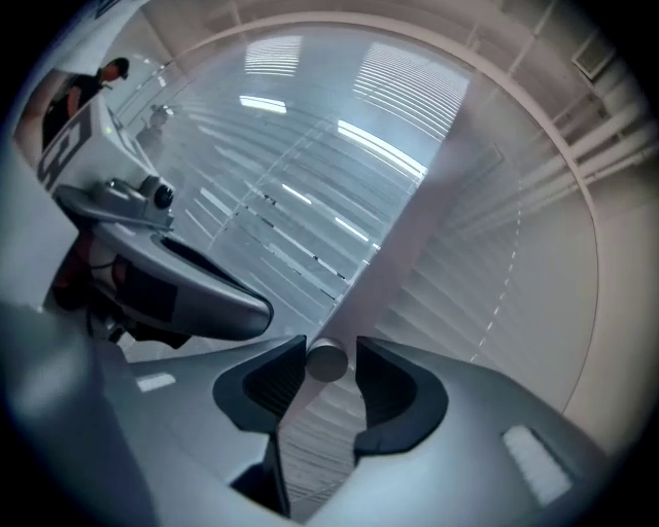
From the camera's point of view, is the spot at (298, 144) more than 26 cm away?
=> Nope
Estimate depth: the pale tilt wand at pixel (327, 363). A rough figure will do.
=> 9 cm
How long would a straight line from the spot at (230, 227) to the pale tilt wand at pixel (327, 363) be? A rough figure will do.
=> 17 cm
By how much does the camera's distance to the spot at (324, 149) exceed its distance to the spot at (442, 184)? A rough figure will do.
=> 4 cm
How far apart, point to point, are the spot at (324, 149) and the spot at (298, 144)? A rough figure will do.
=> 4 cm
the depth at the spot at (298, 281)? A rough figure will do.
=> 15 cm
